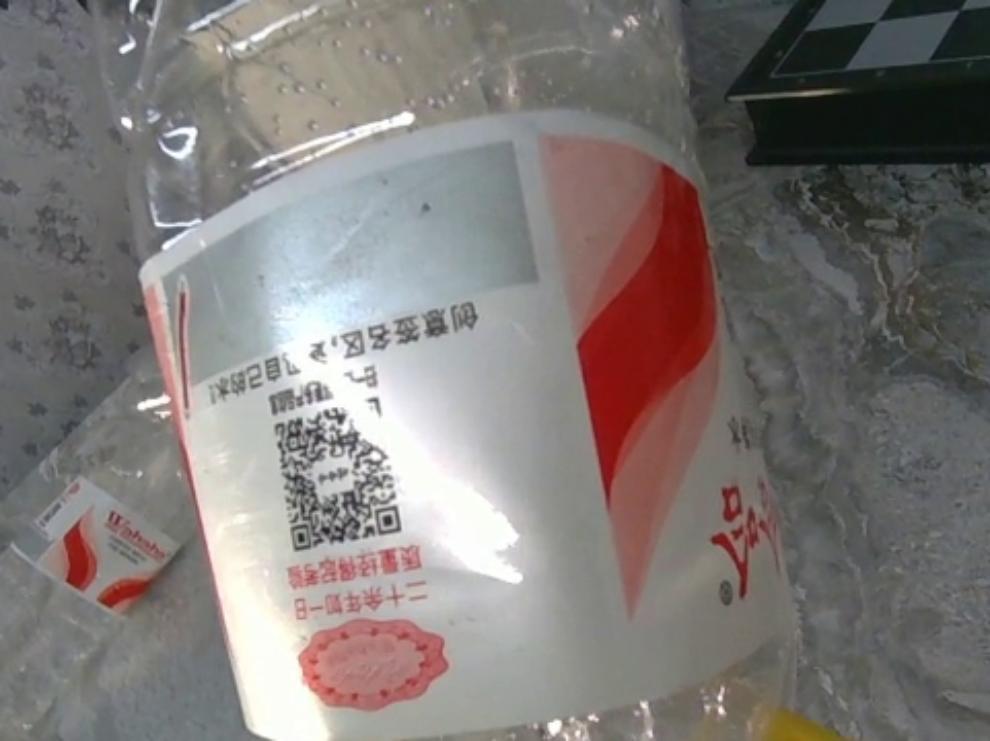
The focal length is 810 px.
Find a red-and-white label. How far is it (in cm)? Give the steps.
Pixel: (486, 503)
Edges: (400, 139), (538, 719)
Size in the image = sqrt((538 - 400)**2 + (719 - 139)**2) = 596 px
Physical size ~ 5.9 cm
Depth = focal length * physical size / size in the image = 810 * 5.9 / 596 = 8.0 cm
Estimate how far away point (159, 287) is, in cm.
9.0
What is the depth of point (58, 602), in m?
0.480
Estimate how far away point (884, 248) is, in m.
0.360
